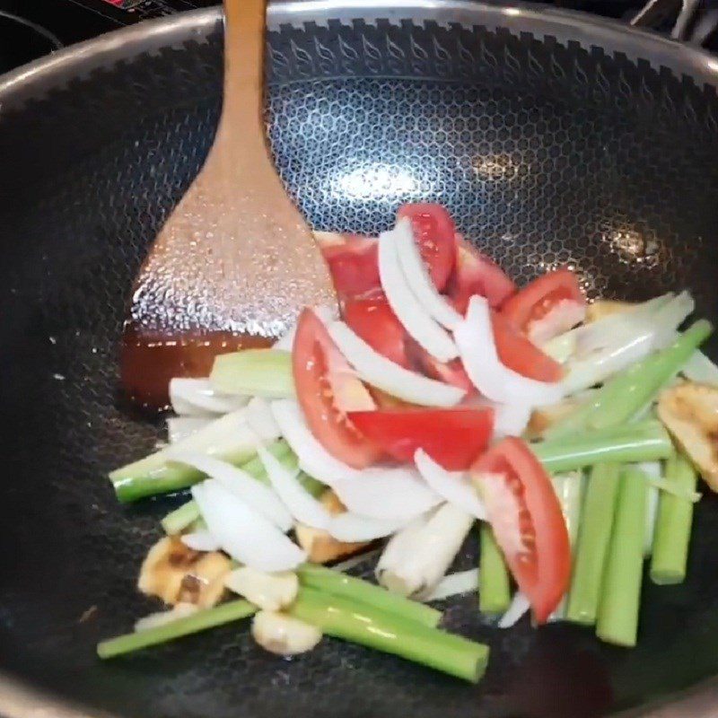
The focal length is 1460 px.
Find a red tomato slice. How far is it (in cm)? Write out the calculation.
Location: (527, 521)
Opposite edges: (500, 442), (554, 608)
Apparent span = √((554 - 500)² + (608 - 442)²) = 175 px
Physical span ≈ 5.3 cm
Depth = focal length · physical span / apparent span = 1460 · 5.3 / 175 = 44.2 cm
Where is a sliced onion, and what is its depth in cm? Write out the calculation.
Location: (408, 300)
Opposite edges: (380, 235), (441, 361)
Apparent span = √((441 - 380)² + (361 - 235)²) = 140 px
Physical span ≈ 4.8 cm
Depth = focal length · physical span / apparent span = 1460 · 4.8 / 140 = 50.1 cm
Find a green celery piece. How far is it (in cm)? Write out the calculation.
Location: (391, 634)
Opposite edges: (294, 601), (485, 666)
Apparent span = √((485 - 294)² + (666 - 601)²) = 202 px
Physical span ≈ 6.0 cm
Depth = focal length · physical span / apparent span = 1460 · 6.0 / 202 = 43.4 cm
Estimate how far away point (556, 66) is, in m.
0.544
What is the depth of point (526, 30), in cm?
54.0
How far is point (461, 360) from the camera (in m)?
0.492
